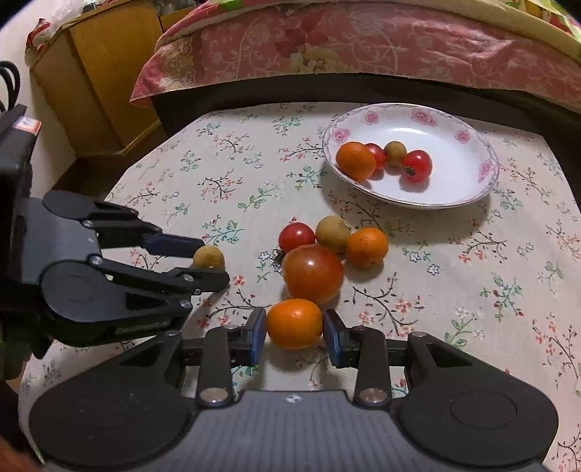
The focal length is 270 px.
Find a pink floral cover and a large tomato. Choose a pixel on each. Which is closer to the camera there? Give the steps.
Pink floral cover: pixel (376, 38), depth ≈ 25.8 cm
Large tomato: pixel (311, 269), depth ≈ 16.6 cm
Comparison: 16.6 < 25.8
Answer: large tomato
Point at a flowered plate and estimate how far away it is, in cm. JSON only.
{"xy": [464, 173], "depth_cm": 22.2}
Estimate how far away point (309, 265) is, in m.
0.167
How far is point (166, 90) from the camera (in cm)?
38.4
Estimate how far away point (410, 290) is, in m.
0.181
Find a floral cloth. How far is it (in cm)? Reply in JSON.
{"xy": [487, 276], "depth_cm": 17.0}
